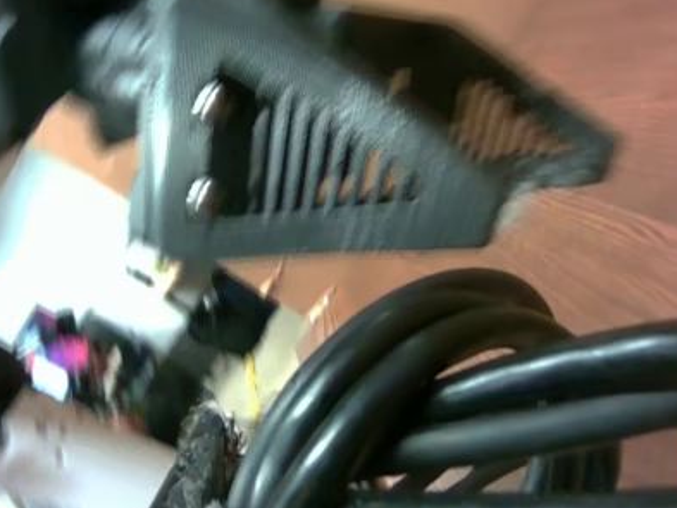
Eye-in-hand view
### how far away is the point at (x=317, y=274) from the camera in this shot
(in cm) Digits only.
99.3

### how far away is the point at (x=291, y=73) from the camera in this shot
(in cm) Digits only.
10.8

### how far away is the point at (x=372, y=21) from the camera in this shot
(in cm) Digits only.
17.9

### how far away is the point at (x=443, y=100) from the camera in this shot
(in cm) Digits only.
20.4

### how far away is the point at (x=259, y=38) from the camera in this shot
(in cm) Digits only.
10.8

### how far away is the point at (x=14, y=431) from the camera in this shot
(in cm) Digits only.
34.5

